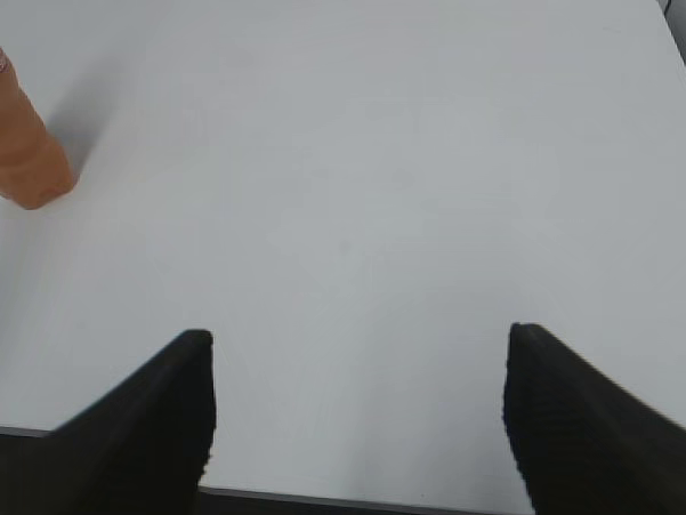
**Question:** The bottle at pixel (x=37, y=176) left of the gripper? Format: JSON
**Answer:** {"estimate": true}

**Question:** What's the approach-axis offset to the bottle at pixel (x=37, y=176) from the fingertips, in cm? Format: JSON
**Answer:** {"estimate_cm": 29.6}

